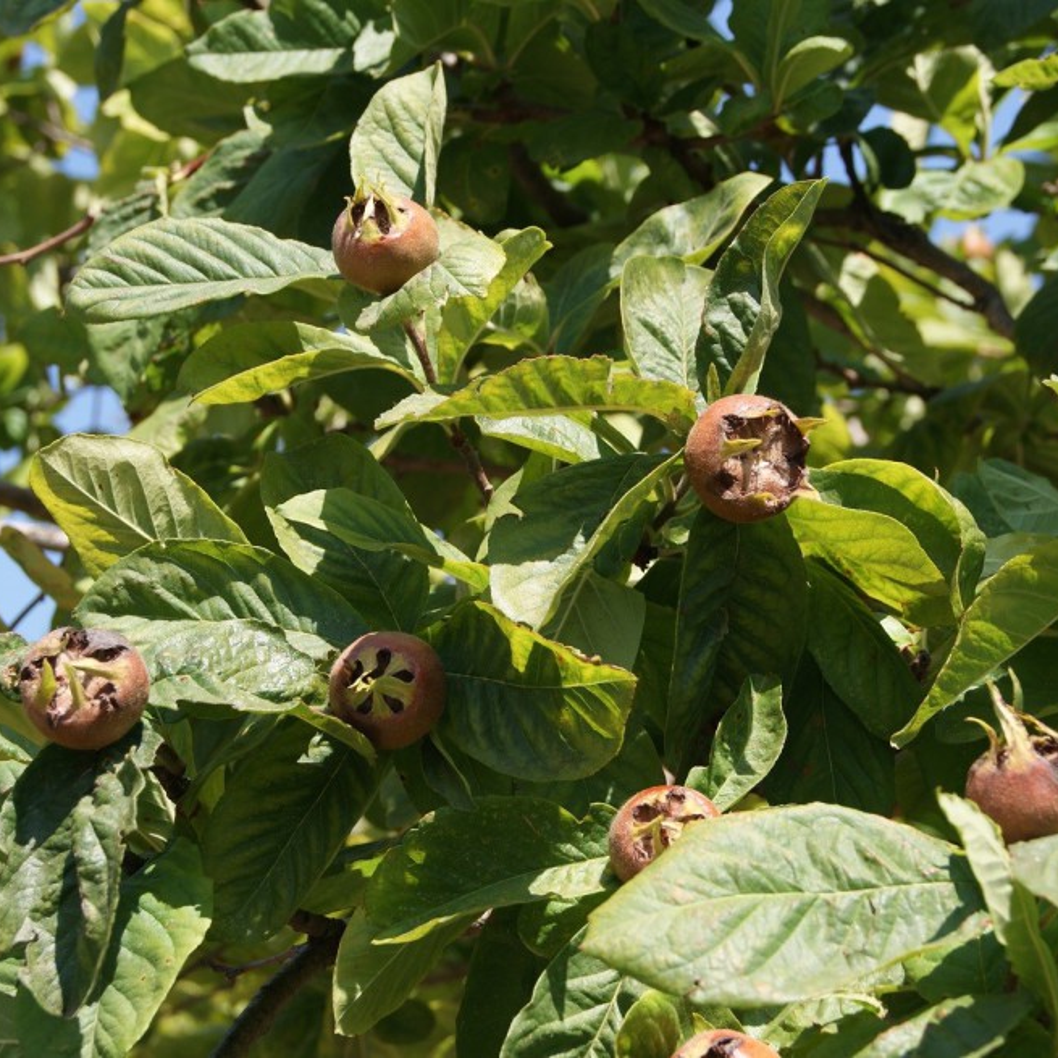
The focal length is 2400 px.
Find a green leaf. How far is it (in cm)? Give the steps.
Pixel: (784, 905)
Edges: (587, 937), (971, 879)
Size in pixels = sqrt((971 - 587)^2 + (937 - 879)^2) = 388 px
True size: about 10.4 cm
Depth = focal length * true size / size in pixels = 2400 * 10.4 / 388 = 64.3 cm
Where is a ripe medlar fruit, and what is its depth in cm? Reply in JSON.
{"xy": [1034, 779], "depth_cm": 64.9}
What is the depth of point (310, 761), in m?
0.760
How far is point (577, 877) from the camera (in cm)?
71.7
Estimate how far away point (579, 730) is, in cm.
72.2
